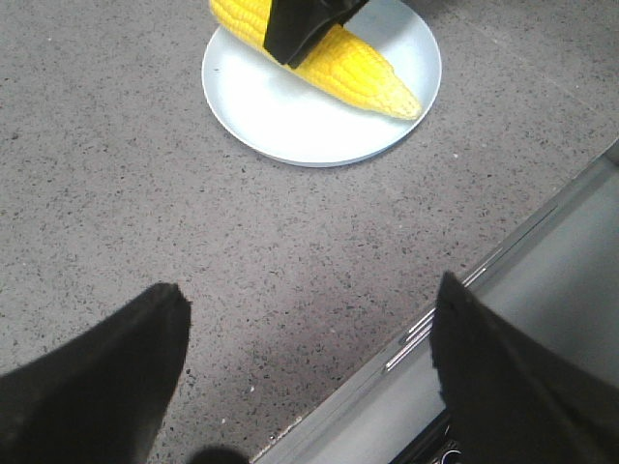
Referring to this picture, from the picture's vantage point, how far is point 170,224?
330 millimetres

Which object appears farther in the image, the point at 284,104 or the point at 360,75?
the point at 284,104

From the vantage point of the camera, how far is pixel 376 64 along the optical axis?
1.091 feet

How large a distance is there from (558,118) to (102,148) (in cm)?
34.4

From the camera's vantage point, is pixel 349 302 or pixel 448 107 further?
pixel 448 107

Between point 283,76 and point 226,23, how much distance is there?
0.190 feet

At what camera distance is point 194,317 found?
29.9 centimetres

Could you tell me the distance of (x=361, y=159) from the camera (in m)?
0.336

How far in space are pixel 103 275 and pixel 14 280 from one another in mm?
59

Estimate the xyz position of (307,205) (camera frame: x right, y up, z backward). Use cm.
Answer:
(-0.2, 0.4, -33.2)

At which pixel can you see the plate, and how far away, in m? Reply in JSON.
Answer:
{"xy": [280, 126], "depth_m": 0.359}

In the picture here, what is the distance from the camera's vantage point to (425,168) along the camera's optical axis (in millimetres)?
342

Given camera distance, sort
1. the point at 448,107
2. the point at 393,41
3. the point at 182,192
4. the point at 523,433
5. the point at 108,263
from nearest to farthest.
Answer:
1. the point at 523,433
2. the point at 108,263
3. the point at 182,192
4. the point at 448,107
5. the point at 393,41

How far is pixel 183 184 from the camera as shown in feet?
1.128

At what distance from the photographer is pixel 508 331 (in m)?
0.088

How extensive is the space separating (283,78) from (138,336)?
1.043 feet

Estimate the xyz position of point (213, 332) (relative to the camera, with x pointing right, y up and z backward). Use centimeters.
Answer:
(-6.0, -7.5, -29.5)

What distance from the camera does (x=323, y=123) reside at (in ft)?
1.178
